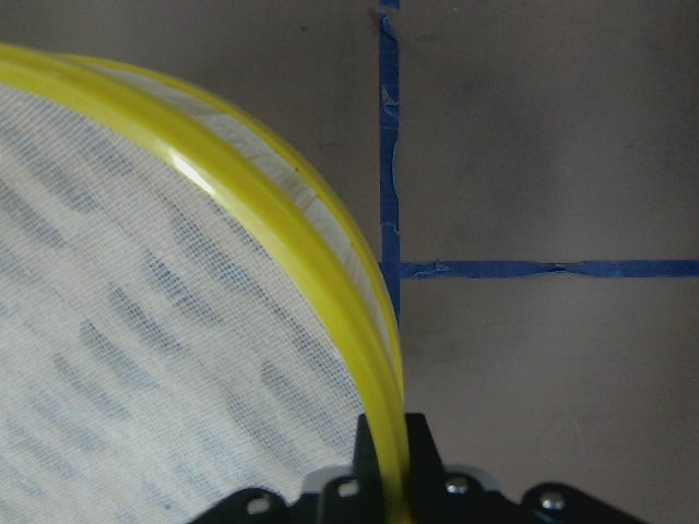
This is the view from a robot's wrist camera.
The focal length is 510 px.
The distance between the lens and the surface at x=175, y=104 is 112 millimeters.
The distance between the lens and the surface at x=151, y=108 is 105 millimeters.
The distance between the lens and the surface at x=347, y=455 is 156 millimeters.
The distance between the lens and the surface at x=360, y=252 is 148 millimeters.
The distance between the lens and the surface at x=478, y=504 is 106 millimeters.
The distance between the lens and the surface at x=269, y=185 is 110 millimeters.
